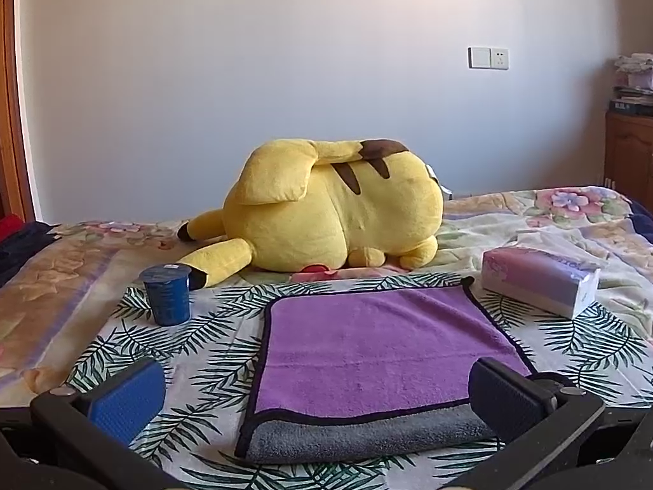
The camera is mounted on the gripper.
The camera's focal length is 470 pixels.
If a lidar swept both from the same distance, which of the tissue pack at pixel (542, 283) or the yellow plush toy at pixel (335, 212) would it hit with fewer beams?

the tissue pack

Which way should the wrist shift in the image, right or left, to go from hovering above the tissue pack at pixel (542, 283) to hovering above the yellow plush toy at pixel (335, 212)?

left

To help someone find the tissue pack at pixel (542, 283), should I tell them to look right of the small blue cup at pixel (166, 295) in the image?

yes

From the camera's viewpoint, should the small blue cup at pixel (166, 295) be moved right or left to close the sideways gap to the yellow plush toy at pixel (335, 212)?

right

